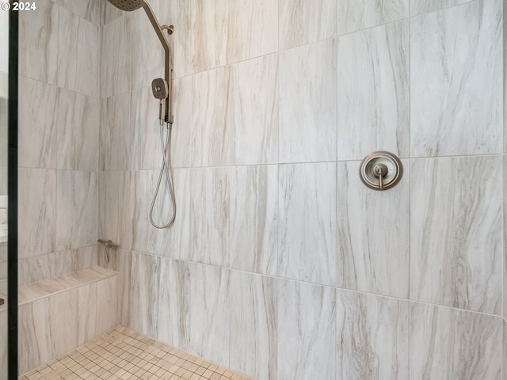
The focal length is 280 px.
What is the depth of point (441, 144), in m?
1.177
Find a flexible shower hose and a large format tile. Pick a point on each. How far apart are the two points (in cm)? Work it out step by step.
Flexible shower hose: at (168, 176), depth ≈ 181.1 cm
Large format tile: at (456, 232), depth ≈ 116.0 cm
Gap in the image plane ≈ 142.6 cm
Depth gap = 181.1 − 116.0 = 65.1 cm
Straight-line distance = √(gap in the image plane² + depth gap²) = √(142.6² + 65.1²) = 156.8 cm
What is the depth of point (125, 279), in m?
2.008
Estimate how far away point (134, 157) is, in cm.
198.1
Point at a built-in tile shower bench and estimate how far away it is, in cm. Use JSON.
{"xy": [65, 313], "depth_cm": 174.0}
